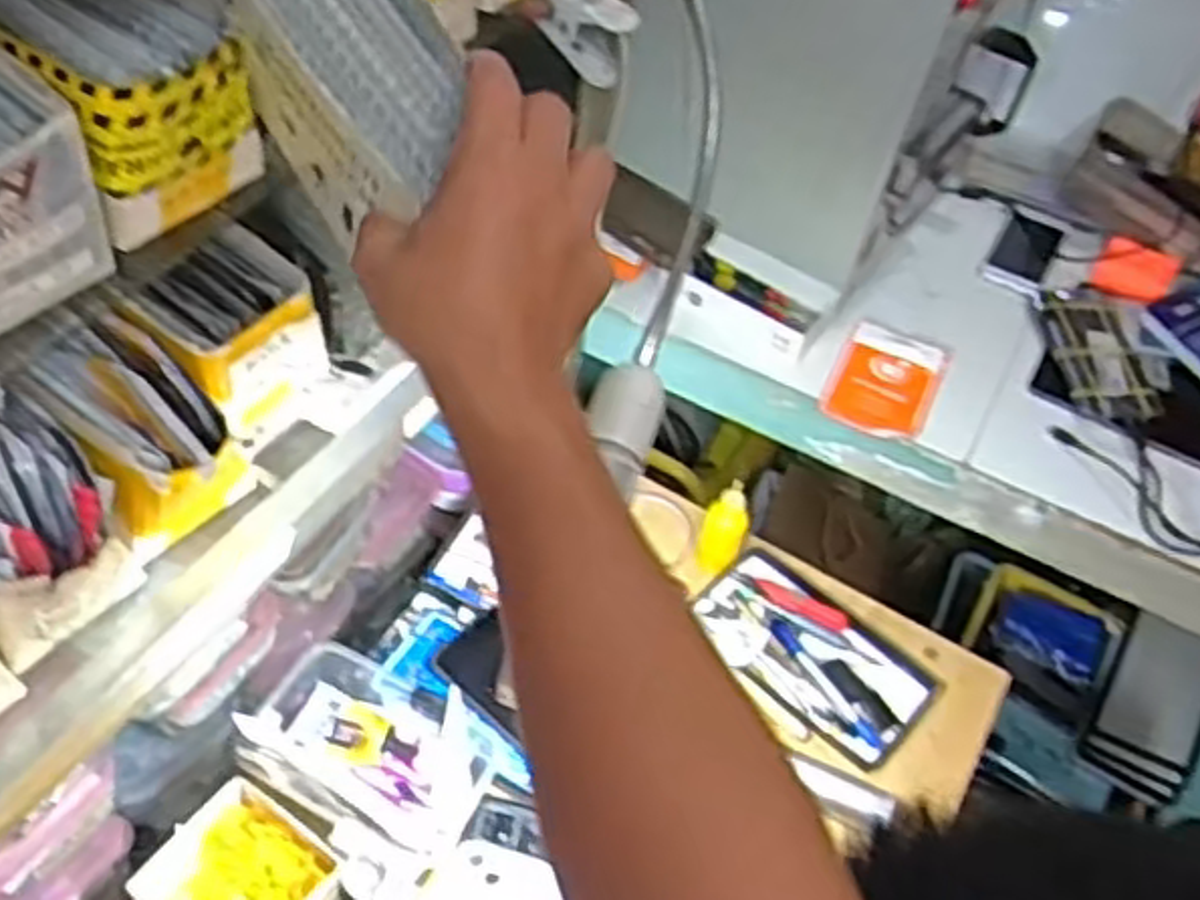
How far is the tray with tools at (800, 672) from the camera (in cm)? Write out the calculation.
Endpoints: (710, 582), (907, 731)
Real size ≈ 20.8 cm
Apparent size = √((907 − 710)² + (731 − 582)²) = 247 px
Focal length ≈ 1180 px
Depth = focal length × real size ÷ apparent size = 1180 × 20.8 ÷ 247 = 99.4 cm
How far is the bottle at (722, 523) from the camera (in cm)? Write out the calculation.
Endpoints: (741, 482), (707, 575)
Real size ≈ 8.2 cm
Apparent size = √((741 − 707)² + (575 − 482)²) = 99 px
Depth = focal length × real size ÷ apparent size = 1180 × 8.2 ÷ 99 = 97.7 cm
